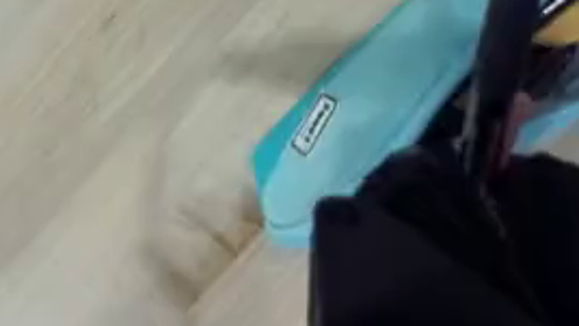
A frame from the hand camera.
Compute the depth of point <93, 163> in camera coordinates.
roughly 45.1 centimetres

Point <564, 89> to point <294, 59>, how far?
roughly 14.8 centimetres

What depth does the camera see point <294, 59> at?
roughly 44.1 centimetres

